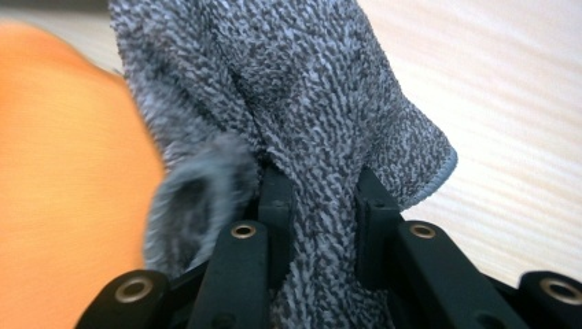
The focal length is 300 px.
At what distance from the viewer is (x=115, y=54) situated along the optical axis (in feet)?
0.736

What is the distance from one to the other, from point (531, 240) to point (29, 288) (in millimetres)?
302

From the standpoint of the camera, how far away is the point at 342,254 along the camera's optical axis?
0.080m

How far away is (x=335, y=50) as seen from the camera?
0.085 m

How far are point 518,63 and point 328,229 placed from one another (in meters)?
0.279

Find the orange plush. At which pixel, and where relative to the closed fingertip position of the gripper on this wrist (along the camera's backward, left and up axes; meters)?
[70,170], offset (-0.060, 0.137, 0.003)

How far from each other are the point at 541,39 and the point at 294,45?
0.304 metres

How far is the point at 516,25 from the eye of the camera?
273 millimetres

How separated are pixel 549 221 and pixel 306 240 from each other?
22.5 cm

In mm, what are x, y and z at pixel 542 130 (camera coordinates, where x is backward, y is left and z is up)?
(-238, -203, 27)

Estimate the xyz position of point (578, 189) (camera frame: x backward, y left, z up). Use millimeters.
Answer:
(-223, -217, -19)

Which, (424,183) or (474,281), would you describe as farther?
(424,183)

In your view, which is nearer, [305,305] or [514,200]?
[305,305]

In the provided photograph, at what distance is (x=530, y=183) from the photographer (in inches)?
8.71

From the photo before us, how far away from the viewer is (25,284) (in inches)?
5.67

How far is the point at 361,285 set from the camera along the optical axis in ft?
0.263

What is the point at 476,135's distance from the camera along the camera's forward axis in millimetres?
231
